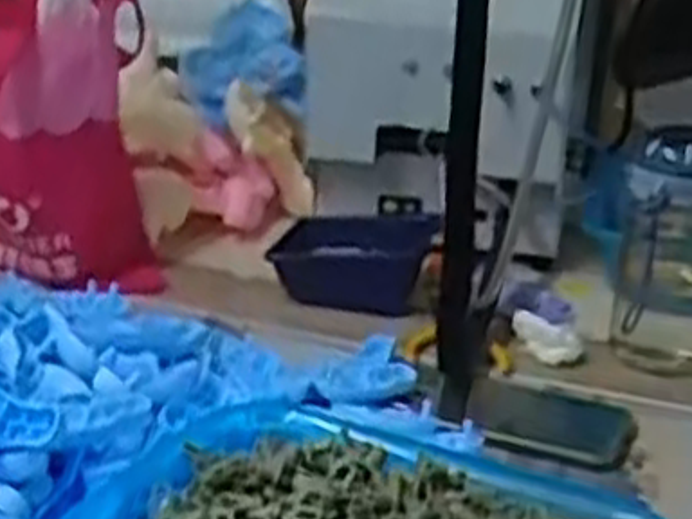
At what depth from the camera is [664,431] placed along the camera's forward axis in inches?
31.57

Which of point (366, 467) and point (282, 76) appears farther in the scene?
point (282, 76)

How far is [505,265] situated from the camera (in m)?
1.105

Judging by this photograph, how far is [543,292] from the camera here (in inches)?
41.18

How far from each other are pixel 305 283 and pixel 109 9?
10.50 inches

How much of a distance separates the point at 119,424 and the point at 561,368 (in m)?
0.363

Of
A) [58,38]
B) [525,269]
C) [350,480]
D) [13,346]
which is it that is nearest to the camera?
[350,480]

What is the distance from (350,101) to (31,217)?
0.317 meters

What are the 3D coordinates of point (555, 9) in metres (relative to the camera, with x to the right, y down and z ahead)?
(0.151, -0.179, 0.904)

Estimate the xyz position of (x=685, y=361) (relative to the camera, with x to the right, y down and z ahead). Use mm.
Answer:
(240, 72, 877)

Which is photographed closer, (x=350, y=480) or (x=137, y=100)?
(x=350, y=480)

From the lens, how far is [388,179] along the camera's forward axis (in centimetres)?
111.6

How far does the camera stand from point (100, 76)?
99.0 cm

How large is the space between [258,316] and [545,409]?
266mm

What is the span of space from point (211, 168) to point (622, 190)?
37.9cm

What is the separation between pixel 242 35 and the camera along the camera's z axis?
1379 mm

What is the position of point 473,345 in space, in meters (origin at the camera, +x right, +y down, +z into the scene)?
(0.087, 0.058, 0.850)

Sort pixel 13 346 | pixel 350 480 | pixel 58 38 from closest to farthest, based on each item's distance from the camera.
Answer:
pixel 350 480 → pixel 13 346 → pixel 58 38

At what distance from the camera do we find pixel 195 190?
1.148 m

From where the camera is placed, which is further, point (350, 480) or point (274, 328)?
point (274, 328)

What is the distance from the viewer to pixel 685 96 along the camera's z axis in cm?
153.8

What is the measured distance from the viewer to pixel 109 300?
853 millimetres

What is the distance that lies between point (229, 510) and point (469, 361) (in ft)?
1.002
